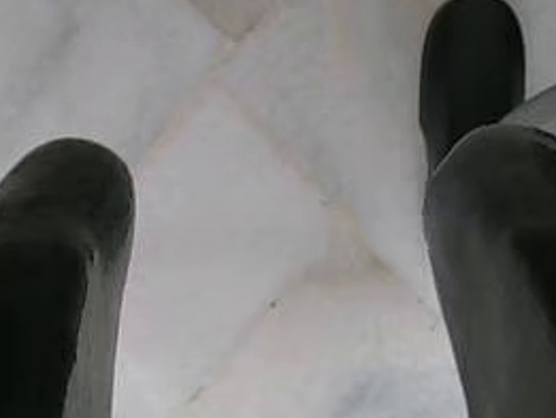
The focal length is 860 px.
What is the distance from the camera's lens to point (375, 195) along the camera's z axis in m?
0.620

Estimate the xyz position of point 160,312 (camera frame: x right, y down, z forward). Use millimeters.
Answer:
(-88, 77, 651)

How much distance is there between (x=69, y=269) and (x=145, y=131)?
55.7 centimetres

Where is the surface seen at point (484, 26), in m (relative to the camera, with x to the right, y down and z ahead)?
(0.138, -0.122, 0.577)

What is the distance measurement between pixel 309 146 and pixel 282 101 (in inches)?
1.48

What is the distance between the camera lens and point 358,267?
24.90 inches

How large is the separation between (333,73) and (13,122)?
0.238m

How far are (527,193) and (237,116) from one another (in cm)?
53.4

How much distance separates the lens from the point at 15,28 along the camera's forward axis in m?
0.607

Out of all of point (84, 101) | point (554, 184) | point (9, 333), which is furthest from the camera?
point (84, 101)

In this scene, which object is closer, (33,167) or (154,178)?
(33,167)

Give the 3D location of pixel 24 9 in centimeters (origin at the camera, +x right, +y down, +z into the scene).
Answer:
(-18.4, -14.5, 60.4)

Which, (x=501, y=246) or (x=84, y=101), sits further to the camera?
(x=84, y=101)

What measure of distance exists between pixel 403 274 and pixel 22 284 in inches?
22.62

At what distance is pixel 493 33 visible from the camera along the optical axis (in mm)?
577

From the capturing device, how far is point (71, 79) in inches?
24.17

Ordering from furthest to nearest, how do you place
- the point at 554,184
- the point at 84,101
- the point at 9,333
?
the point at 84,101, the point at 554,184, the point at 9,333

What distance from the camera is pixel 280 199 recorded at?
625mm

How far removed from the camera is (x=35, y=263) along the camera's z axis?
0.072 metres

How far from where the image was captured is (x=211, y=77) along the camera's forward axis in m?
0.608

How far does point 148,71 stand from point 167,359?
0.719ft

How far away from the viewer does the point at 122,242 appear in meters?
0.094

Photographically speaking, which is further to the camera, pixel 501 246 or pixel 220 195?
pixel 220 195
